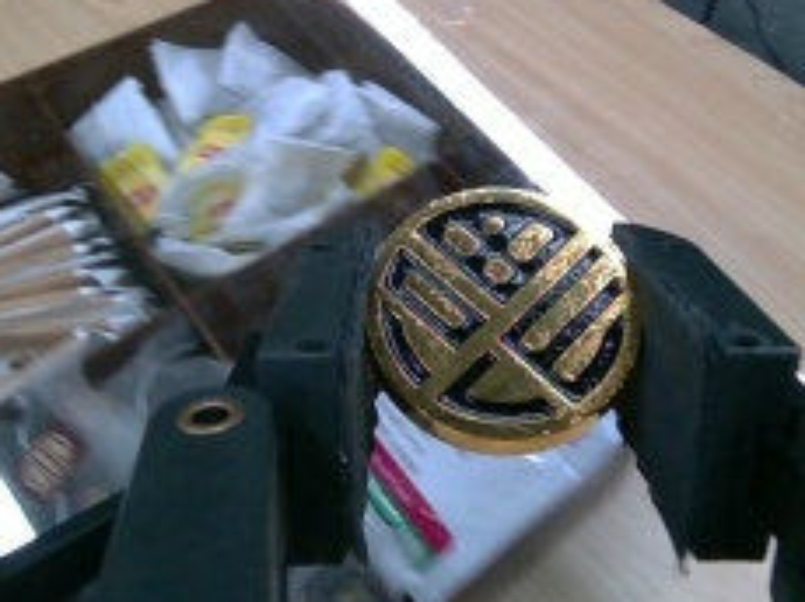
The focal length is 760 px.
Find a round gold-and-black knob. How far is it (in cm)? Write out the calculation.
Position in the image: (498, 323)
Opposite edges: (504, 190), (504, 453)
Size in pixels = 453 - 190 = 263 px
Actual size ≈ 3.2 cm
Depth = focal length * actual size / size in pixels = 760 * 3.2 / 263 = 9.2 cm
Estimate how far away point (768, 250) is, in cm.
33.9
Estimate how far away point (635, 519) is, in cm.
26.3
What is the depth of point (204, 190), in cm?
28.1
